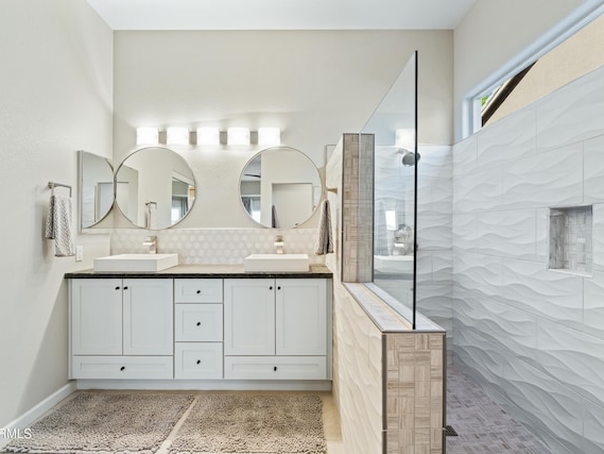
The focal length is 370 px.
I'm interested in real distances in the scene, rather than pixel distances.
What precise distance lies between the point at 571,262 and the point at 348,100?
6.95ft

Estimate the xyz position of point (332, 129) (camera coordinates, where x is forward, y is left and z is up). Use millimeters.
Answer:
(3293, -271, 864)

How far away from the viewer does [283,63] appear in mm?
3271

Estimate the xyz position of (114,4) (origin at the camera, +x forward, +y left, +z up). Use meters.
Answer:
(2.89, 1.48, 1.74)

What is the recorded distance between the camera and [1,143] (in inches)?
80.5

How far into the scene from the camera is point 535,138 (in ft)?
6.97

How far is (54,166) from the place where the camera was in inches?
98.9

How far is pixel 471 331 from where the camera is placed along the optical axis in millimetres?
2875

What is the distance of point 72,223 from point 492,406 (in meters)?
3.22

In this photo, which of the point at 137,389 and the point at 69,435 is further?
the point at 137,389

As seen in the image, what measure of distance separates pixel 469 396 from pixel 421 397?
70.6 inches

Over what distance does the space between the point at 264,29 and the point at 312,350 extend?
8.87 feet

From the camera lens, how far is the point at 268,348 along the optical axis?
2724 millimetres

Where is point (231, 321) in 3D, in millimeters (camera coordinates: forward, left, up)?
(2717, 515, -694)

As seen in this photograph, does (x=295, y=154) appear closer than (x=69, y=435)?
No

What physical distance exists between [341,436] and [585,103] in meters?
2.14

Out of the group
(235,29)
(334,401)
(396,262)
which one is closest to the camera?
(396,262)

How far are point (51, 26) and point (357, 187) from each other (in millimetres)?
2311

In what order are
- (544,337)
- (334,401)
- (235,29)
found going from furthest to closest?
(235,29) → (334,401) → (544,337)

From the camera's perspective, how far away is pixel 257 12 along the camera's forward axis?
298 cm

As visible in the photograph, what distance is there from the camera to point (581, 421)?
175 centimetres

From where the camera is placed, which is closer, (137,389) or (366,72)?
(137,389)

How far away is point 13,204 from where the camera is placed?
84.0 inches
